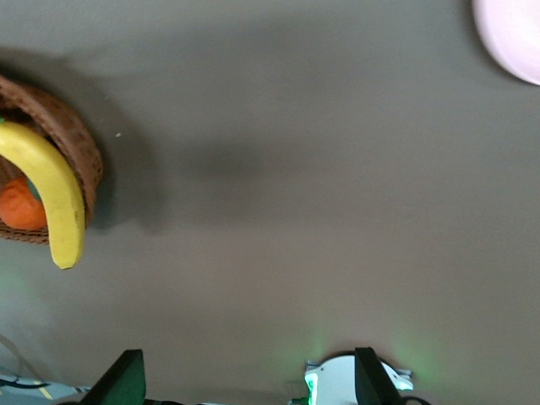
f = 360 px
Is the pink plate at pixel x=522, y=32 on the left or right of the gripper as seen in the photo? right
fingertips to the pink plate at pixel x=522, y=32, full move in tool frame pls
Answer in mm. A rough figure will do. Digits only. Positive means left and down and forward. -226, -205, 162
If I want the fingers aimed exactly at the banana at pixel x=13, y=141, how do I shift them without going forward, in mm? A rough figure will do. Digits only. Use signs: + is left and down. 250, -120
